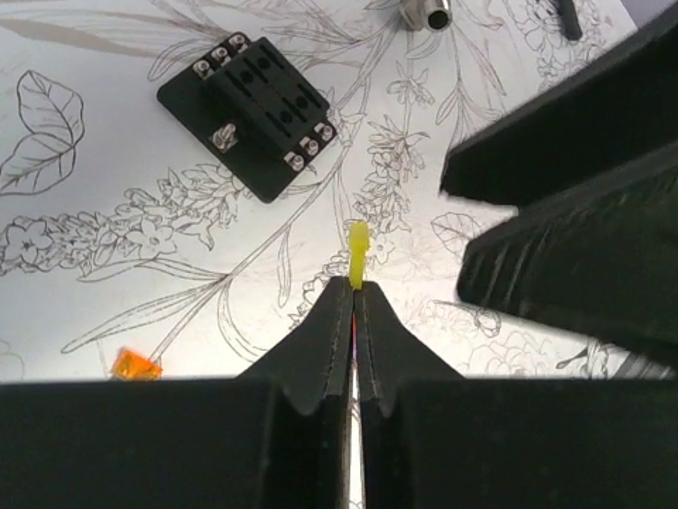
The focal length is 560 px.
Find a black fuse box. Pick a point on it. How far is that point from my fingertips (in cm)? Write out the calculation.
Where the fingertips would meet: at (337, 290), depth ≈ 15.0 cm
Black fuse box: at (242, 101), depth ≈ 29.9 cm
Ahead = object depth - fingertip depth = 29.9 - 15.0 = 14.9 cm
Right of the fingertips ≈ -5.8 cm
Down from the fingertips ≈ -8.4 cm
Distance = √(ahead² + right² + down²) = √(14.9² + (-5.8)² + (-8.4)²) = 18.1 cm
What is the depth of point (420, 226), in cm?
36.2
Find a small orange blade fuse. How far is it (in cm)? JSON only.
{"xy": [132, 366], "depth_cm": 25.3}
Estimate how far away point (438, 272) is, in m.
0.358
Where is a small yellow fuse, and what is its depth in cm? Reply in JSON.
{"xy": [358, 236], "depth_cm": 14.8}
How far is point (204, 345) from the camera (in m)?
0.272
